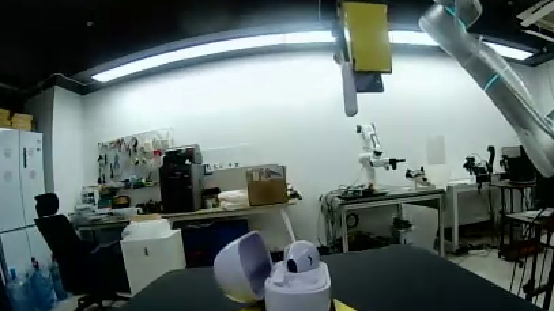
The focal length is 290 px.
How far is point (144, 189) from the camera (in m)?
3.04
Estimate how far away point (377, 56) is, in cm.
13.0
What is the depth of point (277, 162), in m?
3.10
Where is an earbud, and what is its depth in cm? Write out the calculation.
Pixel: (302, 254)
Edge pixels: (285, 256), (319, 256)
Apparent span = 319 - 285 = 34 px
Real span ≈ 1.4 cm
Distance = focal length · real span / apparent span = 290 · 1.4 / 34 = 11.9 cm
